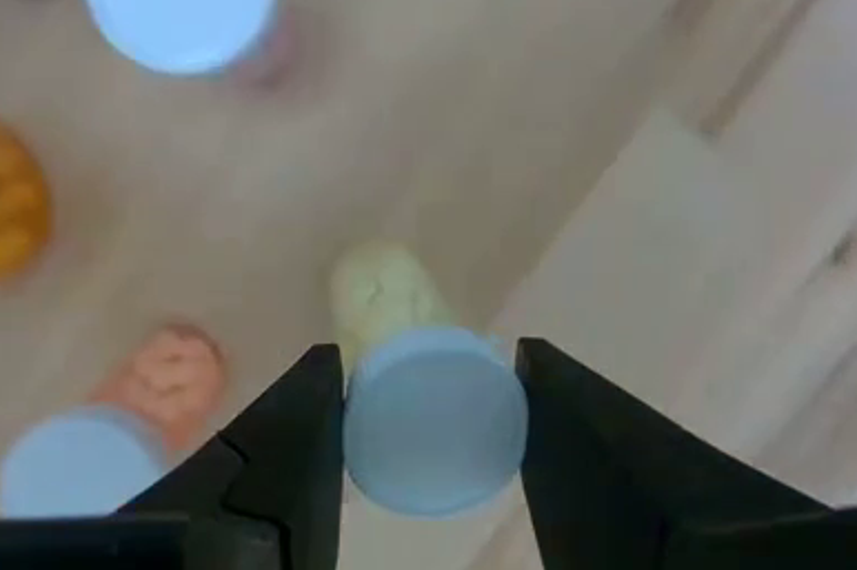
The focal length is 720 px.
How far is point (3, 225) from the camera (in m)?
0.147
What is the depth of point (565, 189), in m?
0.209
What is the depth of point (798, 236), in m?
0.211
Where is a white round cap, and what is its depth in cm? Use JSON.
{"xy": [434, 420], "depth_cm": 9.3}
